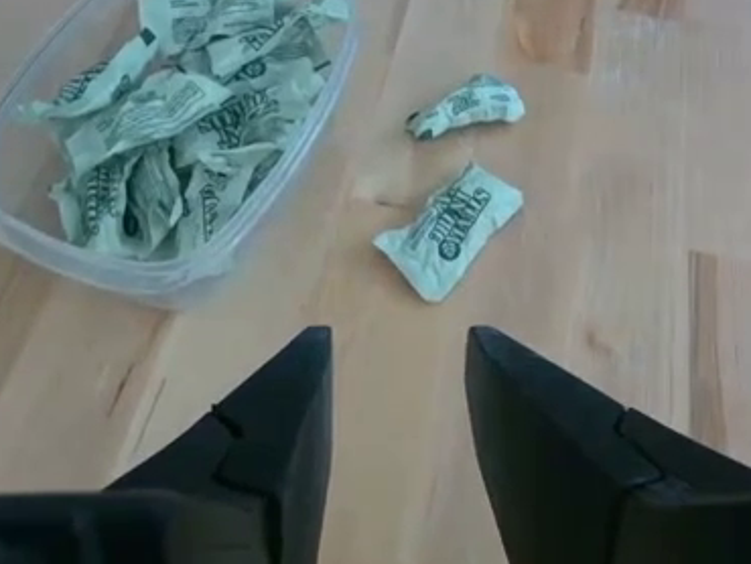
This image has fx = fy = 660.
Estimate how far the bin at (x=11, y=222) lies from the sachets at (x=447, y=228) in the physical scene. 15.3 centimetres
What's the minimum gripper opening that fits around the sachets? 2.8 centimetres
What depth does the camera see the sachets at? 24.3 centimetres
